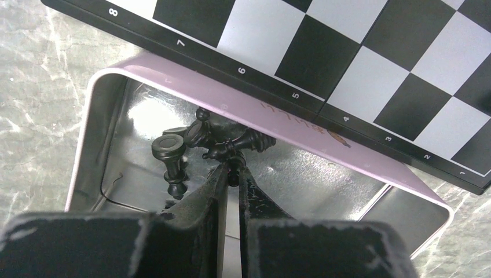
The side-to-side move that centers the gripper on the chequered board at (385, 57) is 0.078 metres right.
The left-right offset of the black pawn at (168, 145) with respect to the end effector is 0.038 metres left.
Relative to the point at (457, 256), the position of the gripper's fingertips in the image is higher.
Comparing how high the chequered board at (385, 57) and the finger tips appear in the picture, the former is higher.
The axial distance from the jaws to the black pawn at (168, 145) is 0.008 metres.
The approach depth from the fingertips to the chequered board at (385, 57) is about 0.033 metres.
